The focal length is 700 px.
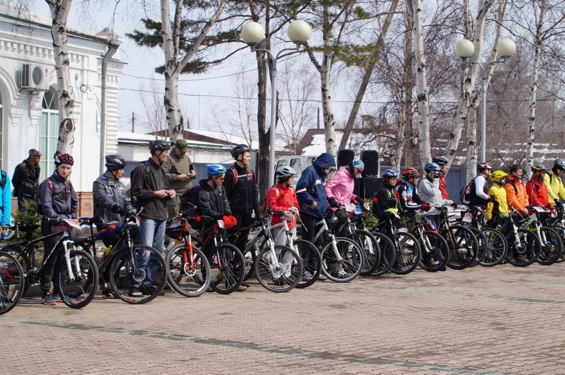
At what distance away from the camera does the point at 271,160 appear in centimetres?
1377

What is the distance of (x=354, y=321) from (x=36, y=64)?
14.8 meters

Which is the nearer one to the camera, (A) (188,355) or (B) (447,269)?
(A) (188,355)

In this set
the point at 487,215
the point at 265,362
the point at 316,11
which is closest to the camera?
the point at 265,362

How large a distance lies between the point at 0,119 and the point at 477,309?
49.6 ft

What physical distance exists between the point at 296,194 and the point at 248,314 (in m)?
3.06

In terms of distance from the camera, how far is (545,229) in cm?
1292

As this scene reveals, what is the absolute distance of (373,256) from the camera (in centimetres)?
1054

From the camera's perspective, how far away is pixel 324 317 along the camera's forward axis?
7.46 metres

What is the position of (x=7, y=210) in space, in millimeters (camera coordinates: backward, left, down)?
(-8773, 3454, 294)

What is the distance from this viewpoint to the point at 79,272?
806 centimetres

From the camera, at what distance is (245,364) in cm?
541

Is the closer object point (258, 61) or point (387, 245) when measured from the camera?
point (387, 245)

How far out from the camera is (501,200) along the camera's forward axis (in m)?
13.0

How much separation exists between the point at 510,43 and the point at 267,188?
961cm

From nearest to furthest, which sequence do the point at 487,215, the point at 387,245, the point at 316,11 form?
1. the point at 387,245
2. the point at 487,215
3. the point at 316,11

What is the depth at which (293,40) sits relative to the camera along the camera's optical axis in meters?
14.0

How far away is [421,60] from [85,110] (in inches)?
402

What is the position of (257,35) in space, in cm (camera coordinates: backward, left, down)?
(-1351, 47, -295)

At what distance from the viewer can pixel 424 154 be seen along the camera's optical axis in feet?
56.2

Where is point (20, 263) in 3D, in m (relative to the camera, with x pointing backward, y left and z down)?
(-8.09, 3.04, 0.88)

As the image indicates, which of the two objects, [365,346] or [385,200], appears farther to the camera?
[385,200]

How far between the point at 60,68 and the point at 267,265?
569cm
